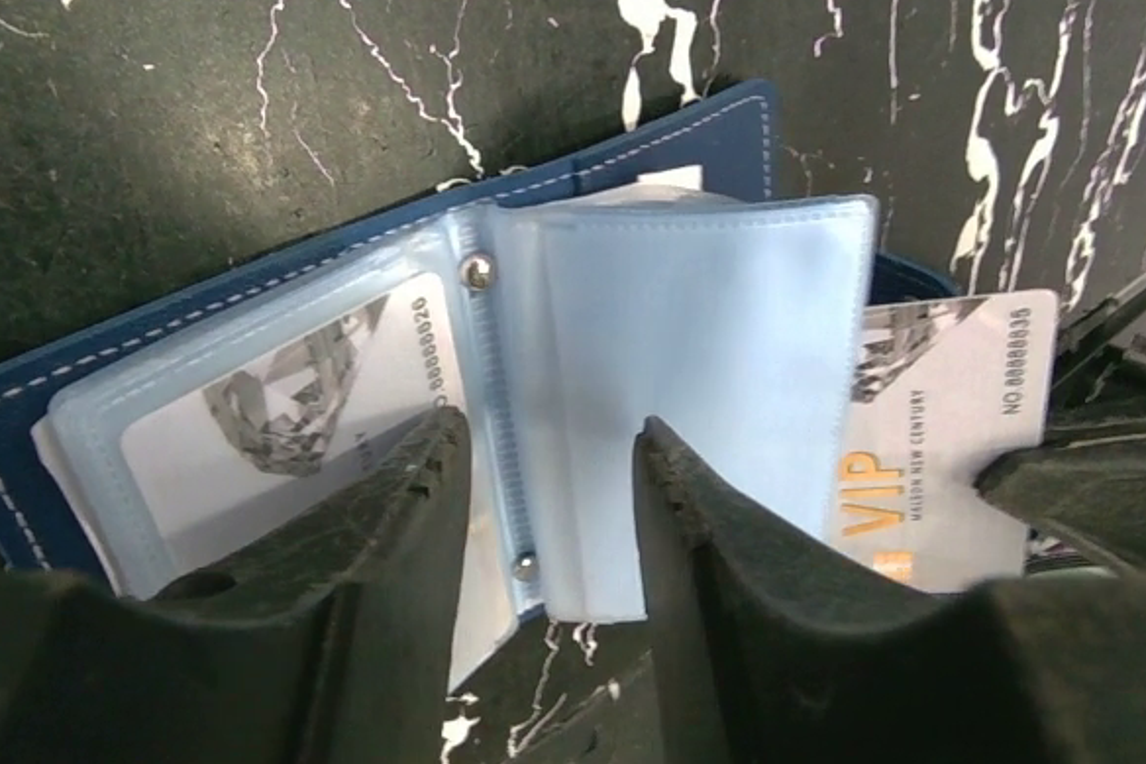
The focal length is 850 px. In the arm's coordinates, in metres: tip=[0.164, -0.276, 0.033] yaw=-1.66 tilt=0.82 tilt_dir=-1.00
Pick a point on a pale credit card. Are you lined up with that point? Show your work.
Pale credit card: pixel (946, 403)
Spot straight below the gripper: (520, 409)
Gap right in the picture ≈ 0.059 m
Gap up in the picture ≈ 0.001 m
Picture right, in the arm's axes = (cos(yaw), sin(yaw)) = (cos(-1.66), sin(-1.66)) = (-0.089, -0.996)
Picture up, in the arm's axes = (-sin(yaw), cos(yaw)) = (0.996, -0.089)
Move = gap right * picture right + gap up * picture up = 0.059 * (-0.089, -0.996) + 0.001 * (0.996, -0.089) = (-0.004, -0.059) m
New position = tip + move = (0.164, -0.276) + (-0.004, -0.059) = (0.160, -0.335) m
Distance to move = sqrt((-0.004)^2 + (-0.059)^2) = 0.059 m
Lined up (within 0.02 m)? 0.059 >= 0.02, so no
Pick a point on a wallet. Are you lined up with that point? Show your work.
Wallet: pixel (520, 301)
Spot straight below the gripper: (520, 409)
Gap right in the picture ≈ 0.000 m
Gap up in the picture ≈ 0.021 m
Picture right, in the arm's axes = (cos(yaw), sin(yaw)) = (cos(-1.66), sin(-1.66)) = (-0.089, -0.996)
Picture up, in the arm's axes = (-sin(yaw), cos(yaw)) = (0.996, -0.089)
Move = gap right * picture right + gap up * picture up = 0.000 * (-0.089, -0.996) + 0.021 * (0.996, -0.089) = (0.021, -0.002) m
New position = tip + move = (0.164, -0.276) + (0.021, -0.002) = (0.185, -0.278) m
Distance to move = sqrt(0.021^2 + (-0.002)^2) = 0.021 m
Lined up (within 0.02 m)? 0.021 >= 0.02, so no
